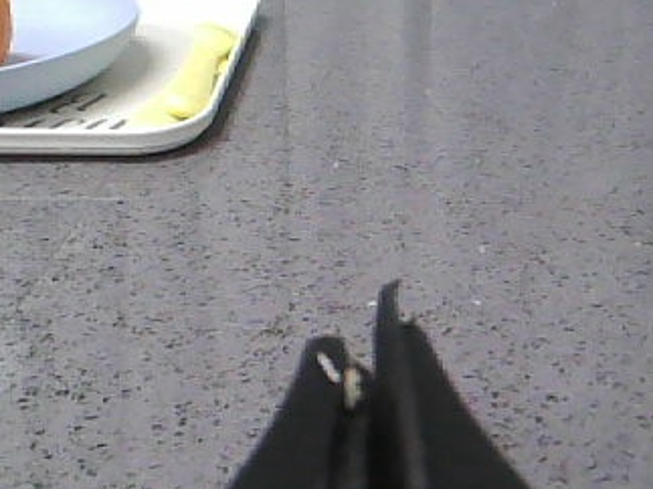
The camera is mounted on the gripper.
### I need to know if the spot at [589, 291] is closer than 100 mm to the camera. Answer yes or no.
No.

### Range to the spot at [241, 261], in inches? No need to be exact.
About 14 in.

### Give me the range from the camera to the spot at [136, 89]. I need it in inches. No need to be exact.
Maybe 20 in.

